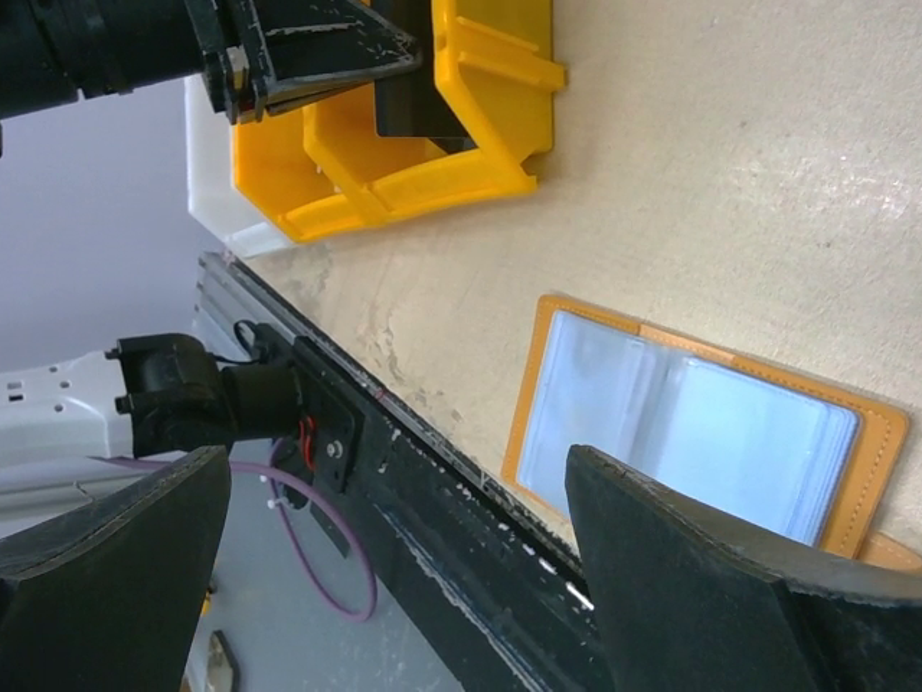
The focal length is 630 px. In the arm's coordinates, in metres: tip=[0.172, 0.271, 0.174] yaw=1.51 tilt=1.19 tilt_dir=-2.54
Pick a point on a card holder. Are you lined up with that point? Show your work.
Card holder: pixel (752, 436)
Where the gripper would land if lowered vertically: (743, 427)
Gap right in the image ≈ 0.004 m
Gap up in the image ≈ -0.003 m
Image right, in the arm's axes = (cos(yaw), sin(yaw)) = (cos(1.51), sin(1.51)) = (0.061, 0.998)
Image up, in the arm's axes = (-sin(yaw), cos(yaw)) = (-0.998, 0.061)
Move = gap right × image right + gap up × image up = 0.004 × (0.061, 0.998) + (-0.003) × (-0.998, 0.061) = (0.003, 0.004) m
Goal = tip + move = (0.172, 0.271) + (0.003, 0.004) = (0.175, 0.275) m
Length of the move = √(0.003² + 0.004²) = 0.005 m
Lined up (within 0.02 m)? 0.005 < 0.02, so yes
